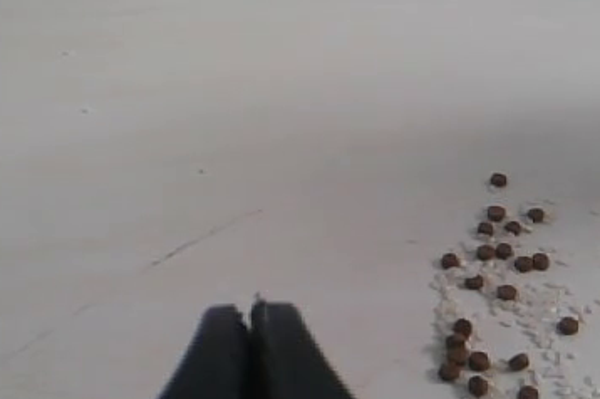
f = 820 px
> Q: lateral offset of the beans near (513,300) from the end effector's fingertips. No need to be exact.
right 11cm
> The beans near (513,300): how far in front of the fingers, along the direction the hand points? No need to be exact.
21cm
